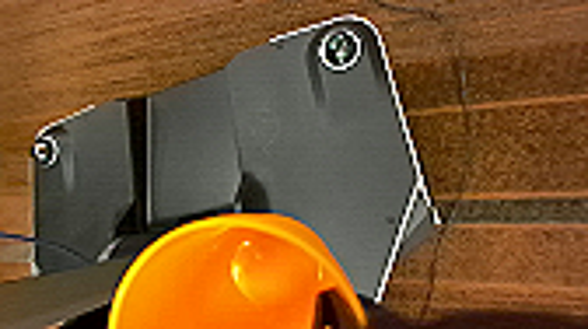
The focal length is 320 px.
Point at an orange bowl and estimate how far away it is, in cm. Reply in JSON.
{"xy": [232, 271], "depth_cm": 15.1}
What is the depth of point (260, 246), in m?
0.146
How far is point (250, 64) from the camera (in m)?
0.471
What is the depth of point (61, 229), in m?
0.544
